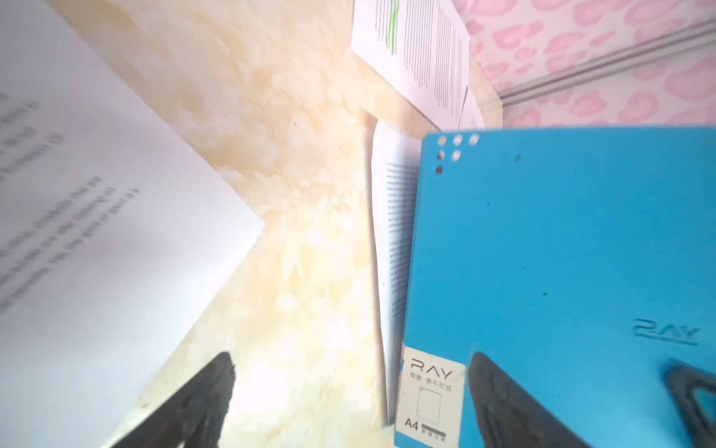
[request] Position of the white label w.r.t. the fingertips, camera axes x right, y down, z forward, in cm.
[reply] [7.9, 12.4, 14.9]
